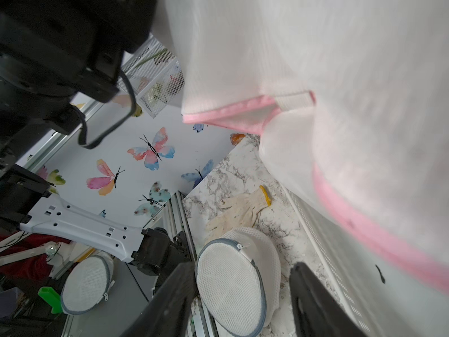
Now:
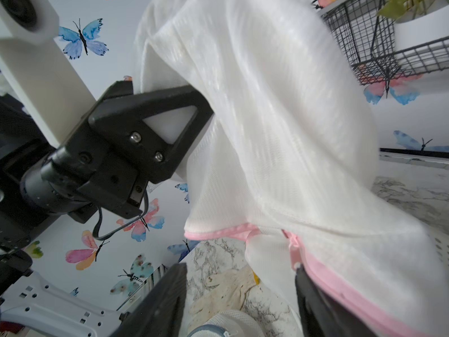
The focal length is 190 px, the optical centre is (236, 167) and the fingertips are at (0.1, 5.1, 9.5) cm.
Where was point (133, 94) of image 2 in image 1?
out of view
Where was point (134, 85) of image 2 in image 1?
out of view
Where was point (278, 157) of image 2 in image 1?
out of view
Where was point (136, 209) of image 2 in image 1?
[110, 86]
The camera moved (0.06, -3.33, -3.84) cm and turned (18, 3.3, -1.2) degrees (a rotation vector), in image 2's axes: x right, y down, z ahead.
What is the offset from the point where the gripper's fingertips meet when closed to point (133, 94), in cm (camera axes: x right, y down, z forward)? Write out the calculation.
In image 1: out of view, so can't triangulate
Depth ≈ 12.1 cm
Right of the camera ≈ -6.6 cm
Down from the camera ≈ -4.4 cm
Offset = (right, down, depth) - fingertips = (-6.6, -4.4, 12.1) - (0.1, 5.1, 9.5) = (-6.7, -9.5, 2.6) cm
Between the fingers? no
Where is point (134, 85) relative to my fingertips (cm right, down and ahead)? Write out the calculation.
In image 1: out of view, so can't triangulate
Depth ≈ 11.7 cm
Right of the camera ≈ -6.3 cm
Down from the camera ≈ -4.7 cm
Offset = (right, down, depth) - fingertips = (-6.3, -4.7, 11.7) - (0.1, 5.1, 9.5) = (-6.4, -9.8, 2.2) cm
Between the fingers? no
